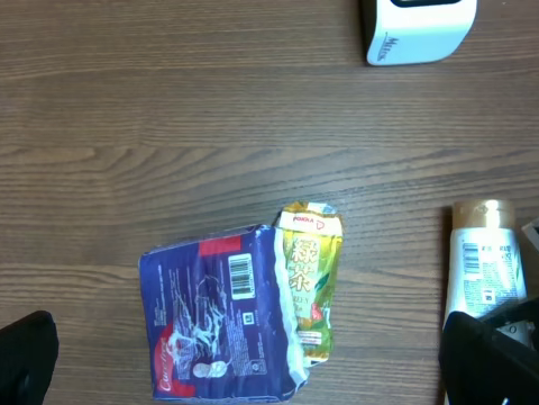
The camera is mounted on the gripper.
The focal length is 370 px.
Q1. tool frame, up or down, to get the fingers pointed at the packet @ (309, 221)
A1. down

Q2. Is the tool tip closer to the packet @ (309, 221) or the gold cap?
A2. packet

